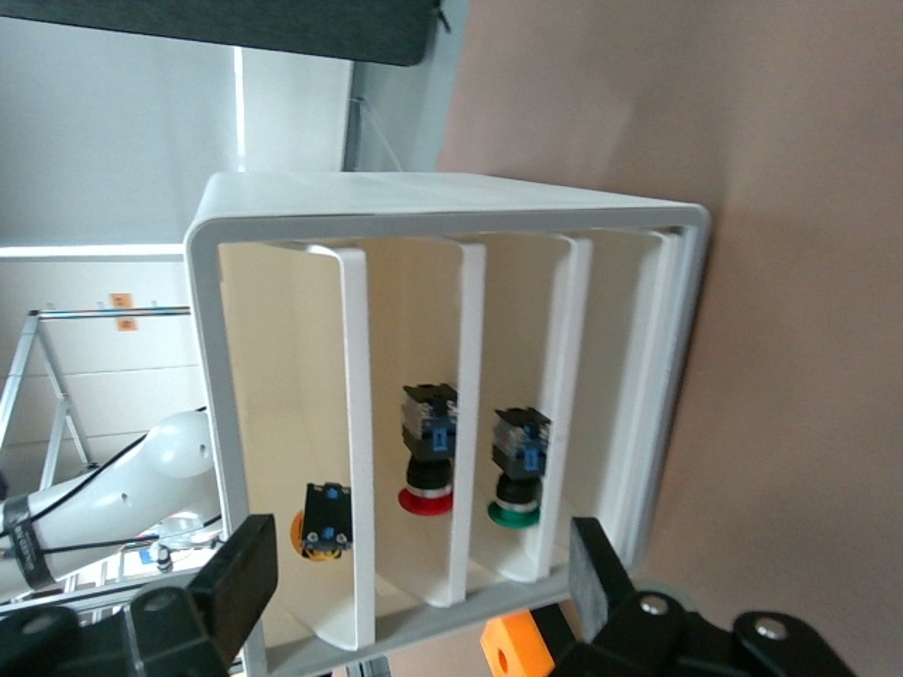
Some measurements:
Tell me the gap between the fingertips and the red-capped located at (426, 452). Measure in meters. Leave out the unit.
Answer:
0.166
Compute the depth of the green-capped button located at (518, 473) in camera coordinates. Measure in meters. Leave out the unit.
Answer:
0.363
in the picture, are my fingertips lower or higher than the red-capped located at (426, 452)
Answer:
lower
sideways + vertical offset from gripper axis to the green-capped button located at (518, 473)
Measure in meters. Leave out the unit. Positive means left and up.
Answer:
[-0.051, -0.040]
